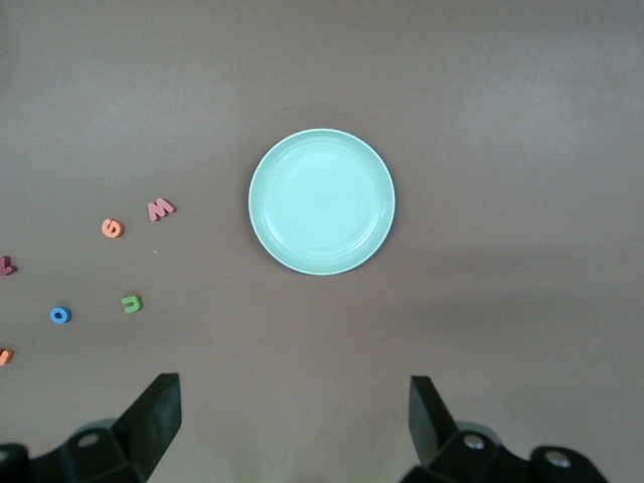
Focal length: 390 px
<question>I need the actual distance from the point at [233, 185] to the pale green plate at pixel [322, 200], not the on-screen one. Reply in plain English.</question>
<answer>The pale green plate at pixel [322, 200] lies at a distance from the point at [233, 185] of about 12.6 centimetres.</answer>
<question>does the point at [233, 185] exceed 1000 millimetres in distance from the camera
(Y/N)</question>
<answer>N</answer>
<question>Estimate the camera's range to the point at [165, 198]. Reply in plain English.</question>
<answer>The camera is separated from the point at [165, 198] by 54.9 centimetres.</answer>
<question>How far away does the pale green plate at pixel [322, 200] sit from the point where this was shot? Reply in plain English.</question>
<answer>Measured from the camera, the pale green plate at pixel [322, 200] is 54.9 centimetres away.</answer>
